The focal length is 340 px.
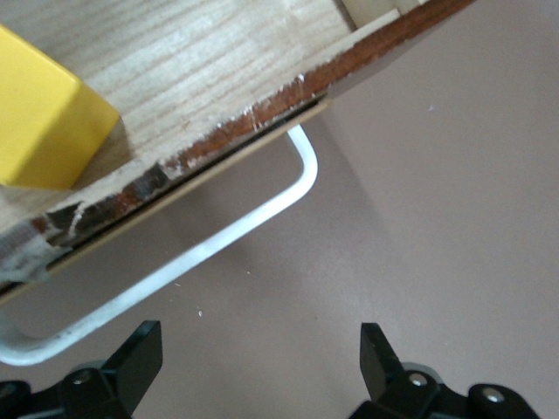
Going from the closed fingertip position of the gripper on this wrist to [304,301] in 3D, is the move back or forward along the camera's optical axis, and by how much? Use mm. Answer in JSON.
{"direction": "forward", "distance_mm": 150}

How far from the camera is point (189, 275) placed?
0.299m

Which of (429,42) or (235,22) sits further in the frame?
(429,42)

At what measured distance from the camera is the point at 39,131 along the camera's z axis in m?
0.124

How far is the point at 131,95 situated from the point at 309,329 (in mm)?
243

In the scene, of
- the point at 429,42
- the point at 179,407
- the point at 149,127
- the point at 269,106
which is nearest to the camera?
the point at 269,106

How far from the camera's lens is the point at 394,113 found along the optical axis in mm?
327

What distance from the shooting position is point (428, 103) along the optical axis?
33.2cm

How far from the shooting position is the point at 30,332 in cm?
28.0

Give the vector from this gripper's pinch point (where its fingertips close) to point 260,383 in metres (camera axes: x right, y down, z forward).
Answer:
(-0.009, 0.094, 0.145)

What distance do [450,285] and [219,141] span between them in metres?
0.306

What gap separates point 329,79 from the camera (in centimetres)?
12.3

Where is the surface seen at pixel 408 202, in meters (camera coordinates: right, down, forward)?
(0.123, -0.010, 0.330)

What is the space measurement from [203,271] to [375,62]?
22.9cm

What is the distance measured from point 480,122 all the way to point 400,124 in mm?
88

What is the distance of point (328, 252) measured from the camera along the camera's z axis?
0.318 m

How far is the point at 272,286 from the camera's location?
0.310 meters

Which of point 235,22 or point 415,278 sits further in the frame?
point 415,278

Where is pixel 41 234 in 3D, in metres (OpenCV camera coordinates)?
(-0.080, 0.007, 0.111)

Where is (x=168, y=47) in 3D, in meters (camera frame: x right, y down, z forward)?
(-0.062, -0.089, 0.181)

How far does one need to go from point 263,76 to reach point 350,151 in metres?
0.154

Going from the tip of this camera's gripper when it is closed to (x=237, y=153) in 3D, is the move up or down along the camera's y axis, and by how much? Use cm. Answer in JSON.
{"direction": "up", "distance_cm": 8.6}

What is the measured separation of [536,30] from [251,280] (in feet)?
1.269

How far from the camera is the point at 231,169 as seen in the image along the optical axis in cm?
30.4

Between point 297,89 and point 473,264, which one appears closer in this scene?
point 297,89

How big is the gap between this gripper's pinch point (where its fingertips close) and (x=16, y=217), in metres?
0.142

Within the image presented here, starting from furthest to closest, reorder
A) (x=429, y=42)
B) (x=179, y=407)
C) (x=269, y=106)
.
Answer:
(x=429, y=42) → (x=179, y=407) → (x=269, y=106)
